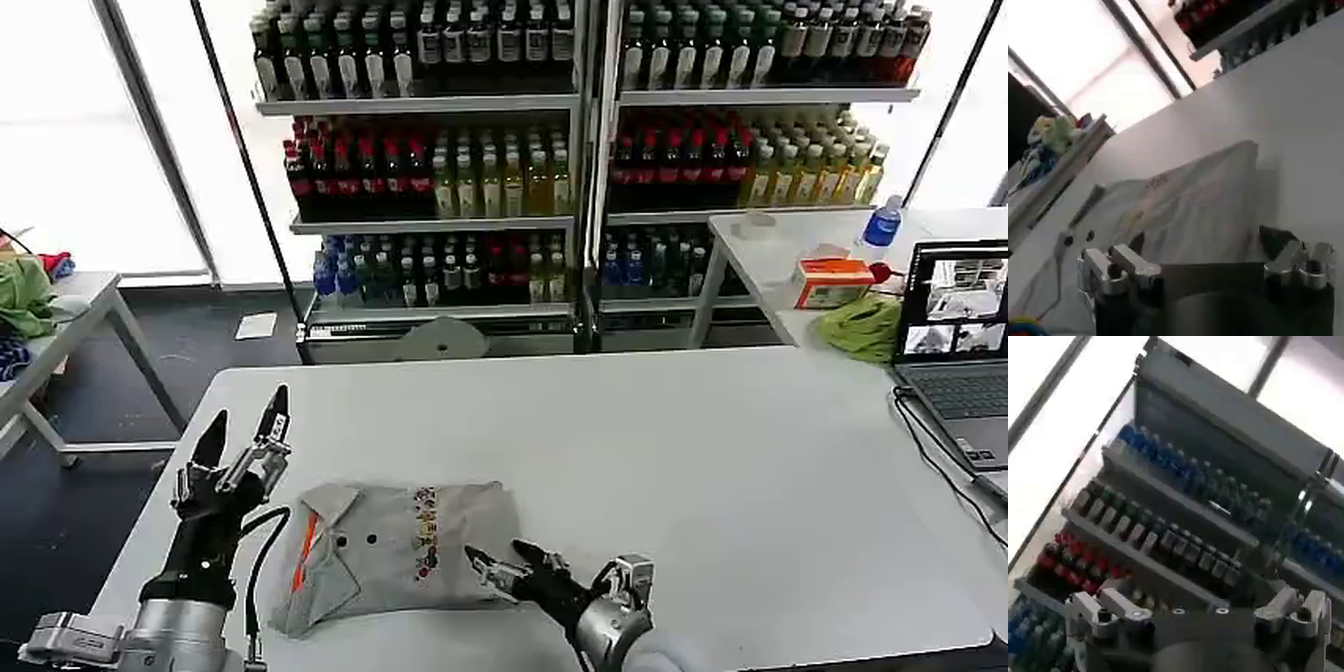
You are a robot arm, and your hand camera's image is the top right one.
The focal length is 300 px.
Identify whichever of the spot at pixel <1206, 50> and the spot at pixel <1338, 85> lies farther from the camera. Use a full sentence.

Measured from the camera, the farther of the spot at pixel <1206, 50> and the spot at pixel <1338, 85> is the spot at pixel <1206, 50>.

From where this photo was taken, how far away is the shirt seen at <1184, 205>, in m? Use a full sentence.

Looking through the camera, the shirt seen at <1184, 205> is about 0.30 metres away.

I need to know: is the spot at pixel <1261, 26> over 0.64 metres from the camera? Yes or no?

Yes.

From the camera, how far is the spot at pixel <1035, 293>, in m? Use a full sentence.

The spot at pixel <1035, 293> appears at a camera distance of 0.39 metres.

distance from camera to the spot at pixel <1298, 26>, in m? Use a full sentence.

From the viewpoint of this photo, the spot at pixel <1298, 26> is 1.23 metres away.

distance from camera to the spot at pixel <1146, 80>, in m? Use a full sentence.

Looking through the camera, the spot at pixel <1146, 80> is about 2.47 metres away.

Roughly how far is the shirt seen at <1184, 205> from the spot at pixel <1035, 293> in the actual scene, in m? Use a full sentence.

The shirt seen at <1184, 205> and the spot at pixel <1035, 293> sit about 0.24 metres from each other.

